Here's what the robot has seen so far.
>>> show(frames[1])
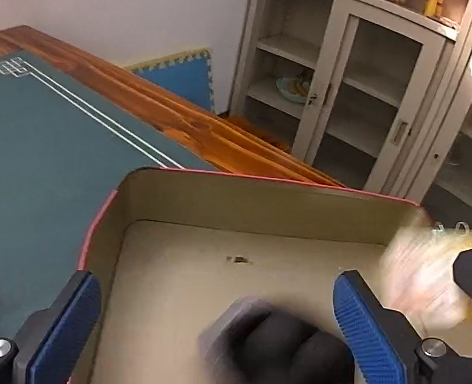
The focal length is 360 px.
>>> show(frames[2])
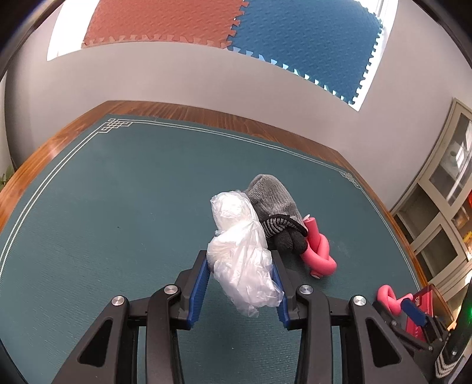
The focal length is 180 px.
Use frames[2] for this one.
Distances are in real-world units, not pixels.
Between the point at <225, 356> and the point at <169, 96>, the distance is 67.1 centimetres.
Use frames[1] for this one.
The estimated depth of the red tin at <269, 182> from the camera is 27.3 centimetres.
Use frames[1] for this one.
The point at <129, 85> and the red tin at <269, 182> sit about 31.3 centimetres from each other.
